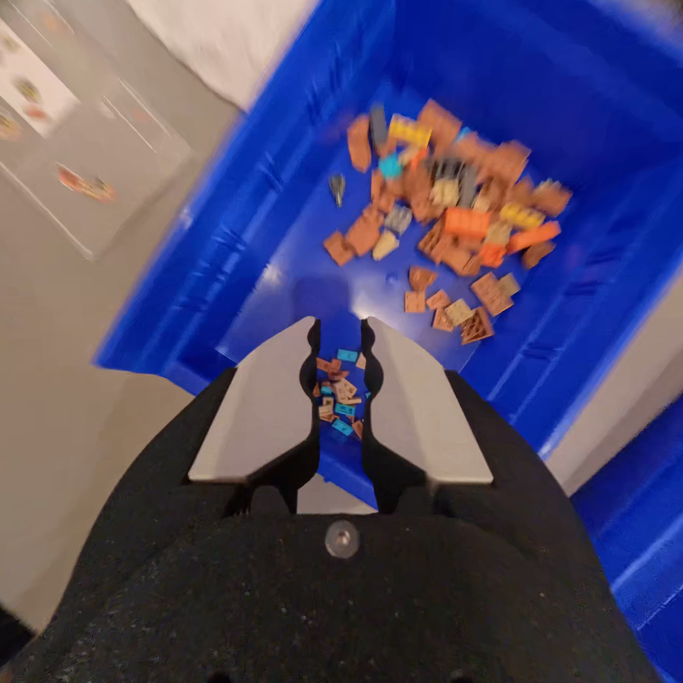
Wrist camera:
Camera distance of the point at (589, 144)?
about 18.9 cm
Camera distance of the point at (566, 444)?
about 24.7 cm
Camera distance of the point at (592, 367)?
about 14.7 cm
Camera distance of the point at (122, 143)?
about 23.2 cm
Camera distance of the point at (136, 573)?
about 4.7 cm
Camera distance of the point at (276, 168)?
about 17.2 cm
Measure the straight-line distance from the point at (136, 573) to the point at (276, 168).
about 18.9 cm
